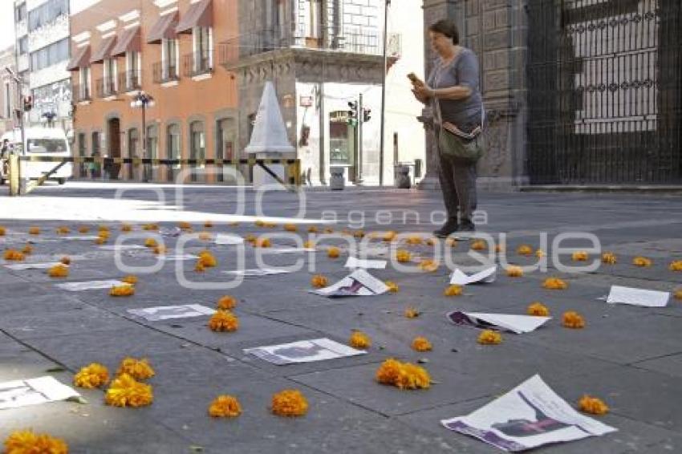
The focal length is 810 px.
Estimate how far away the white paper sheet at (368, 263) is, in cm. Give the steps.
Endpoints: (345, 262), (386, 266)
Actual size ≈ 30.9 cm
Apparent size = √((386 - 345)² + (266 - 262)²) = 41 px
Depth = focal length · actual size / apparent size = 810 · 30.9 / 41 = 610.5 cm
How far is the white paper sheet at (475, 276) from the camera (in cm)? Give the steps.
Endpoints: (450, 277), (495, 274)
Actual size ≈ 30.2 cm
Apparent size = √((495 - 450)² + (277 - 274)²) = 45 px
Depth = focal length · actual size / apparent size = 810 · 30.2 / 45 = 543.6 cm
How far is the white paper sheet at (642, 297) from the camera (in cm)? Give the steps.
Endpoints: (608, 294), (669, 299)
Actual size ≈ 35.0 cm
Apparent size = √((669 - 608)² + (299 - 294)²) = 61 px
Depth = focal length · actual size / apparent size = 810 · 35.0 / 61 = 464.8 cm
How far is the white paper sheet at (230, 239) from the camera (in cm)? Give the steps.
Endpoints: (214, 238), (243, 240)
Actual size ≈ 31.4 cm
Apparent size = √((243 - 214)² + (240 - 238)²) = 29 px
Depth = focal length · actual size / apparent size = 810 · 31.4 / 29 = 877.0 cm
